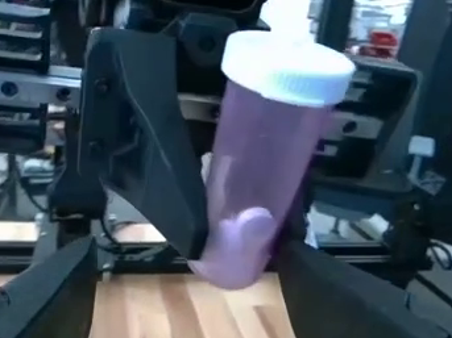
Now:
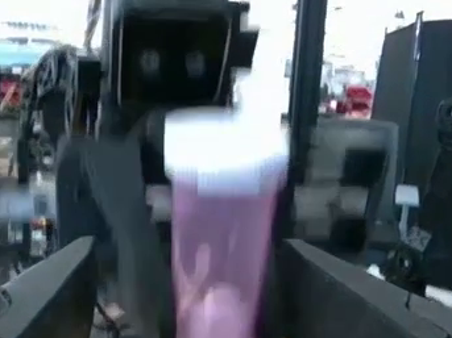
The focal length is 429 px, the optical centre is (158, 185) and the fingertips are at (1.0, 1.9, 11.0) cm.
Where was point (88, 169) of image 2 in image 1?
[121, 60]
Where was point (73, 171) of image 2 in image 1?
[104, 60]
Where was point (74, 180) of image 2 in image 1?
[105, 69]
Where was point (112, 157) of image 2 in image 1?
[145, 51]
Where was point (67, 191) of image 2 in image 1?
[96, 80]
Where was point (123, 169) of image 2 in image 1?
[155, 65]
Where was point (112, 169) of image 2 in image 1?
[144, 63]
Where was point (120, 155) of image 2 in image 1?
[153, 51]
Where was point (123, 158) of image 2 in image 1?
[156, 54]
